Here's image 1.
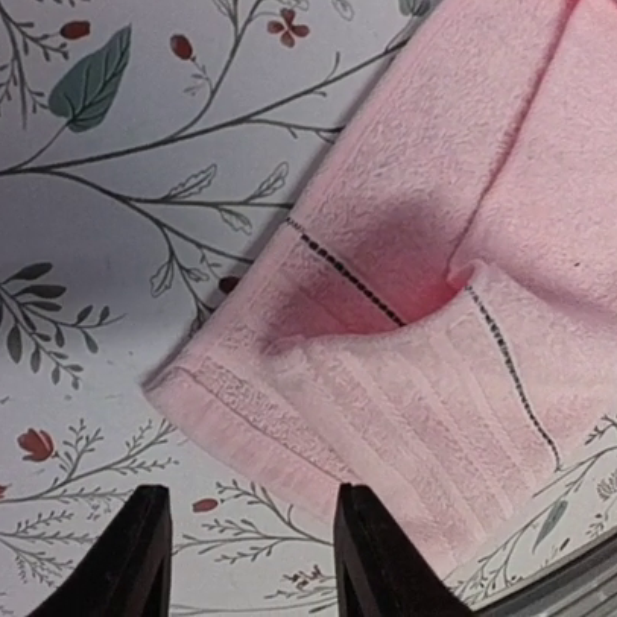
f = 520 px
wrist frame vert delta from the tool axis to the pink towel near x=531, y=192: 2.9 cm up
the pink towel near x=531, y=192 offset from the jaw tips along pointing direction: 10.7 cm
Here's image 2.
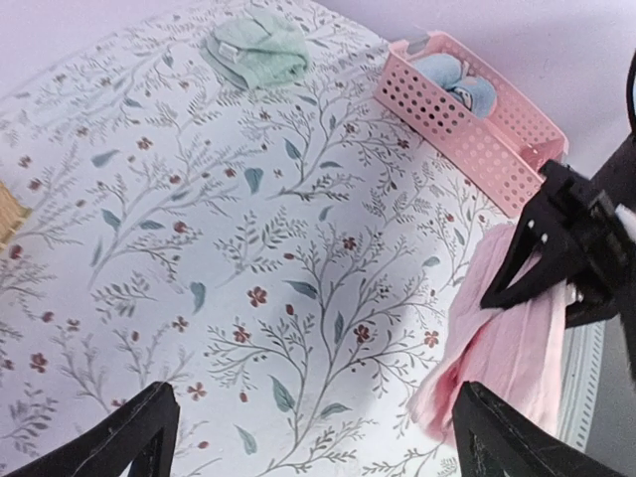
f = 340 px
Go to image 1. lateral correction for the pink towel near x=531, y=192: 10.6 cm right
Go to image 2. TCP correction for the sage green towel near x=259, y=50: 7.7 cm left, 13.5 cm up
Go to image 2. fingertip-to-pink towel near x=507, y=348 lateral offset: 10.1 cm right
